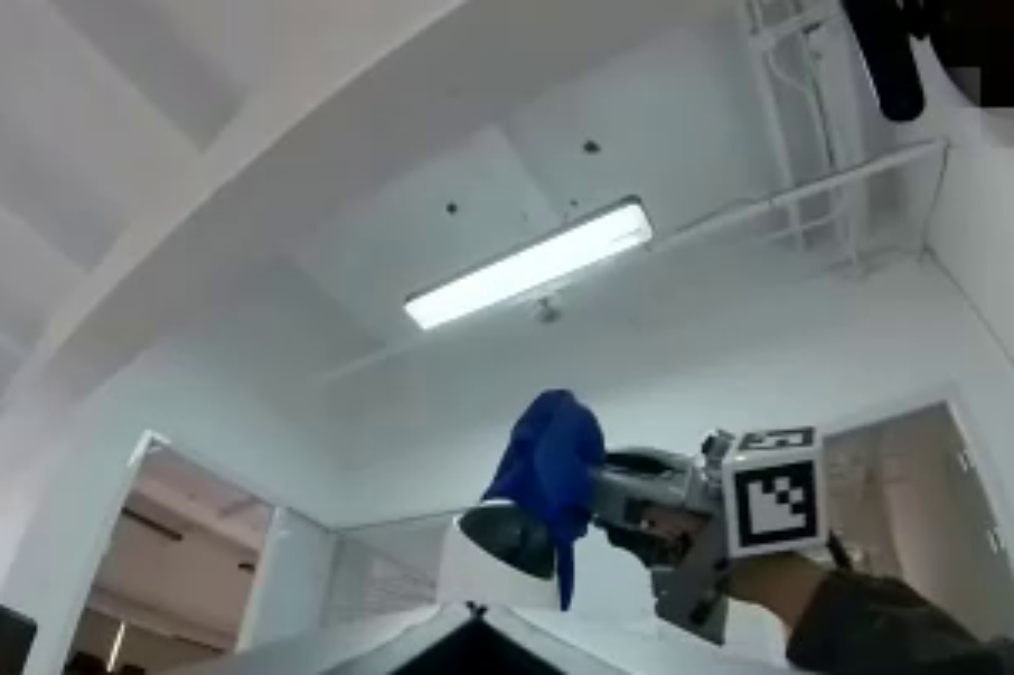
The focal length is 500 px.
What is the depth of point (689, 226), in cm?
227.7
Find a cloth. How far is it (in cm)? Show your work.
Pixel: (555, 468)
Opposite edges: (491, 483), (592, 506)
Span in pixels = √((592 - 491)² + (506 - 483)²) = 104 px
Physical span ≈ 7.7 cm
Distance from the camera = focal length × physical span / span in pixels = 500 × 7.7 / 104 = 37.0 cm
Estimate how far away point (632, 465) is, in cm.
40.2
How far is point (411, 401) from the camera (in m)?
3.61
